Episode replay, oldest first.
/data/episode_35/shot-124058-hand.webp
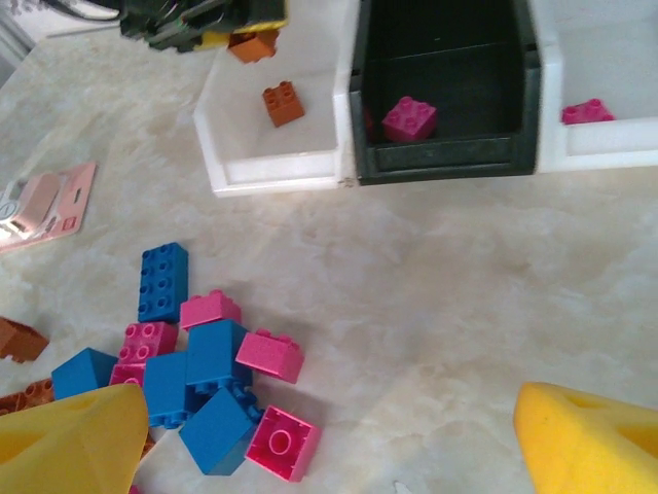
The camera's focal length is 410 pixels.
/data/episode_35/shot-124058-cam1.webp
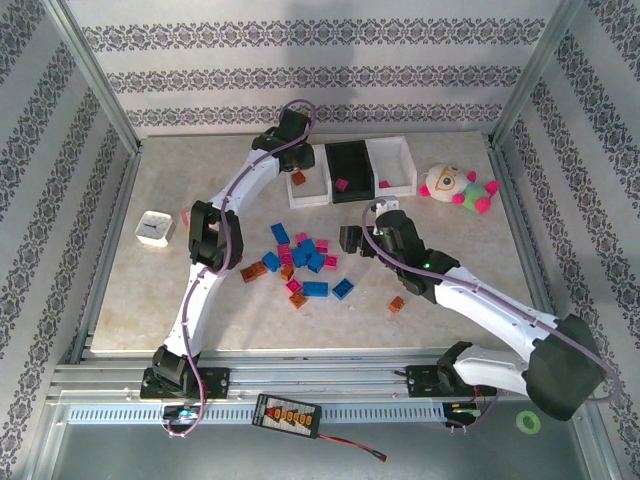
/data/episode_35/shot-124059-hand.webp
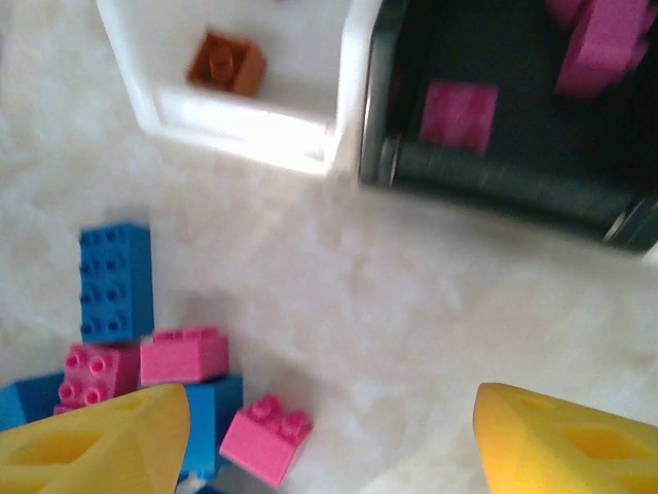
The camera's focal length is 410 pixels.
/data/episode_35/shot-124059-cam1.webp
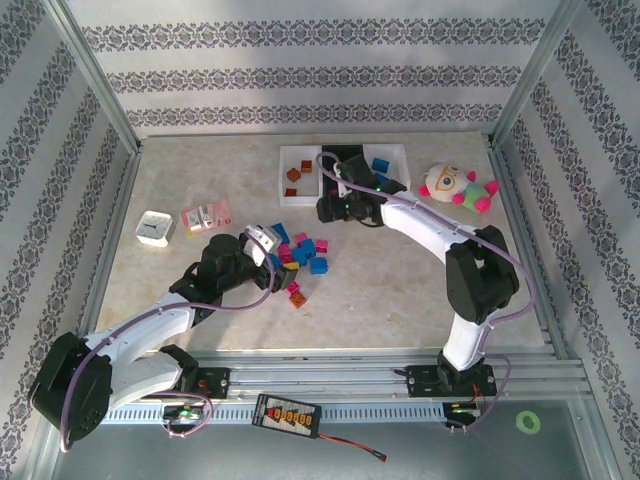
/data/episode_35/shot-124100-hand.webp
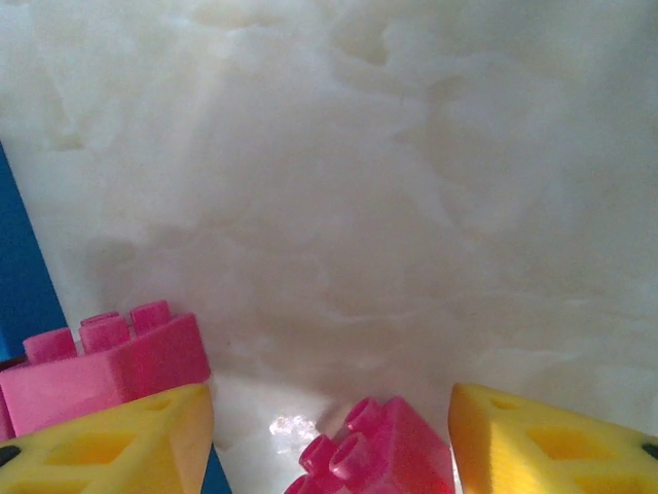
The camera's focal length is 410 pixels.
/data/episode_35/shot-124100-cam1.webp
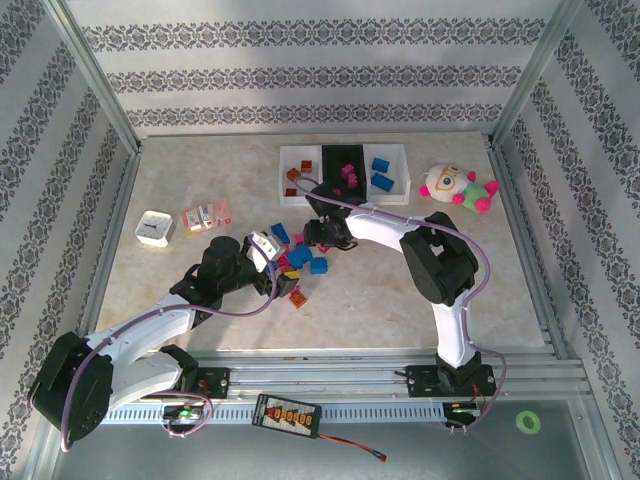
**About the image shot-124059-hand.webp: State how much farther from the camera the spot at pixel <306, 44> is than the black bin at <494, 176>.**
0.07 metres.

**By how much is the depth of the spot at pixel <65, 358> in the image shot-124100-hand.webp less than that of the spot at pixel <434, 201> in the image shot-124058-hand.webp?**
0.22 metres.

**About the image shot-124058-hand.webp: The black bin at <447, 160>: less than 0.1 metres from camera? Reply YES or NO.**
NO.

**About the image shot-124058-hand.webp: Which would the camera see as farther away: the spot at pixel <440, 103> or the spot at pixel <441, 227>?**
The spot at pixel <440, 103>.

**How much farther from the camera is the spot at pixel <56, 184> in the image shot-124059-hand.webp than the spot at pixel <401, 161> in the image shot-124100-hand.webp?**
0.16 metres.

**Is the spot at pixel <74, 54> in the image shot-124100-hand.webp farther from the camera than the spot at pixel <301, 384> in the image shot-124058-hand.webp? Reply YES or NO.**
NO.

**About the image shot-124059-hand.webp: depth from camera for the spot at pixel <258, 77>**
0.22 metres.

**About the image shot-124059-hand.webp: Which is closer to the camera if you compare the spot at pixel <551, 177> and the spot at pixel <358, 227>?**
The spot at pixel <551, 177>.

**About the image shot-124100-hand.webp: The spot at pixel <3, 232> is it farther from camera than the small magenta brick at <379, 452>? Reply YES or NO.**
YES.

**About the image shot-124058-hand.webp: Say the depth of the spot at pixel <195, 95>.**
0.46 metres.

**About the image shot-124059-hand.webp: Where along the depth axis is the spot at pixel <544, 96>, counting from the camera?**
0.20 metres.

